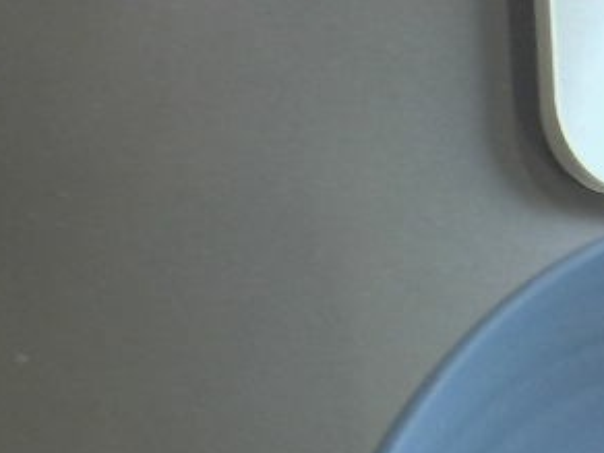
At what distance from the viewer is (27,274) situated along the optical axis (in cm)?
28.2

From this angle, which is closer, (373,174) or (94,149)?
(94,149)

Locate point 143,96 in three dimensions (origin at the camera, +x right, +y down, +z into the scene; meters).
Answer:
(-0.052, -0.043, 0.319)

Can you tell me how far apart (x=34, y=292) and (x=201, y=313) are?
57 millimetres

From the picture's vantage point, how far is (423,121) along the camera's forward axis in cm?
38.8

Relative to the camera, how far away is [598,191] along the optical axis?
43.4cm

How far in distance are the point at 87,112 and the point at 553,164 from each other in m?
0.210

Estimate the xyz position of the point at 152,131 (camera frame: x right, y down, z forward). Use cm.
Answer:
(-4.9, -3.1, 31.8)

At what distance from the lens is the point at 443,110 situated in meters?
0.396

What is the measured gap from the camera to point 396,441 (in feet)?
0.543

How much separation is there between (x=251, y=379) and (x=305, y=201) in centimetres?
6.8

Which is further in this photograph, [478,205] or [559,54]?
[559,54]

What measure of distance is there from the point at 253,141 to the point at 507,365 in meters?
0.176

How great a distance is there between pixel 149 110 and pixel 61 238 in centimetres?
5.5

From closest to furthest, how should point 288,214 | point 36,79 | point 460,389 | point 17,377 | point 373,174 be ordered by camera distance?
point 460,389, point 17,377, point 36,79, point 288,214, point 373,174

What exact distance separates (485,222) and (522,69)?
75 mm

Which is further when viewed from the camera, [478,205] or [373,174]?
[478,205]

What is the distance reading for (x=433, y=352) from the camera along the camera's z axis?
0.363 m

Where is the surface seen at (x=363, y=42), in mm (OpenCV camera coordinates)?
(22, -69, 380)

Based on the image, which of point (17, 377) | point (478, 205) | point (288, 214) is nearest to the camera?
point (17, 377)

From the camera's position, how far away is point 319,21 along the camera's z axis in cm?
36.9

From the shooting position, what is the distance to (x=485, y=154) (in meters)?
0.403

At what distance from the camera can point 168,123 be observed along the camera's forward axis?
32.2cm
